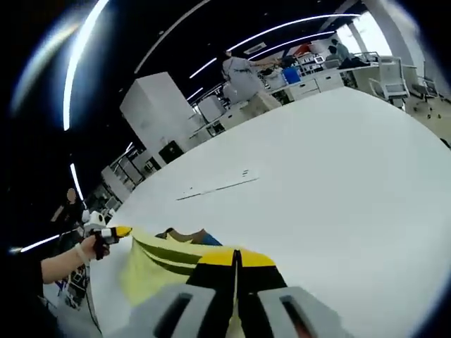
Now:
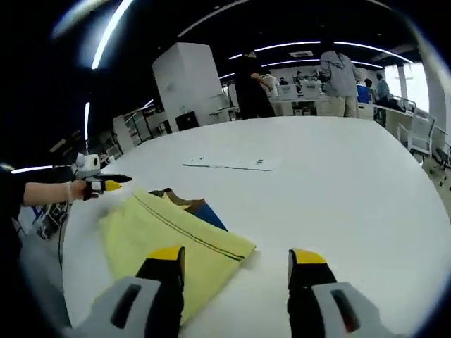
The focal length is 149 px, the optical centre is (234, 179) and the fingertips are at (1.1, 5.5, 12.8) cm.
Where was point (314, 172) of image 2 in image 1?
[298, 165]
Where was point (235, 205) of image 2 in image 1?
[231, 227]
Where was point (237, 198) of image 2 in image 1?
[232, 219]
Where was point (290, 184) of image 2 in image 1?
[278, 186]
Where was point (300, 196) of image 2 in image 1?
[291, 197]
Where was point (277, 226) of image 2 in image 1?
[274, 235]
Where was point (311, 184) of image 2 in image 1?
[298, 180]
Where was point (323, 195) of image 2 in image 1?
[312, 187]
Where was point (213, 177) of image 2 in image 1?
[206, 204]
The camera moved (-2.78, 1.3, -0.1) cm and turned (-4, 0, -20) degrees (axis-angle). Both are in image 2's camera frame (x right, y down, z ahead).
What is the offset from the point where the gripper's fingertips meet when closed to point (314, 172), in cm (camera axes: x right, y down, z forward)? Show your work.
In image 1: (298, 165)
Lens distortion: too large to triangulate
Depth ≈ 26.2 cm
Right of the camera ≈ 15.7 cm
Down from the camera ≈ -1.5 cm
From the fingertips = (right, down, depth) - fingertips = (15.7, -1.5, 26.2) - (1.1, 5.5, 12.8) = (14.6, -7.0, 13.4) cm
Would closing now pinch that exact spot? no
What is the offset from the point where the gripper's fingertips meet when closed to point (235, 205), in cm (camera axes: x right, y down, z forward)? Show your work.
In image 1: (231, 227)
Lens distortion: small
With the camera's turn undone = (231, 227) rotated by (4, 0, 20) degrees = (217, 212)
Parallax in x = 217 - 235 = -18 px
Pixels from centre = 217 - 234 = -17 px
Depth = (focal length * move right - pixels from centre * move ahead) / parallax = (149 * (-2.78) - (-17) * (-0.1)) / (-18) = (-414.22 - 1.7) / (-18) = -415.92 / (-18) = 23.1 cm
Right of the camera ≈ 0.0 cm
Down from the camera ≈ 4.1 cm
From the fingertips = (right, down, depth) - fingertips = (0.0, 4.1, 23.1) - (1.1, 5.5, 12.8) = (-1.1, -1.4, 10.3) cm
Would closing now pinch that exact spot? no
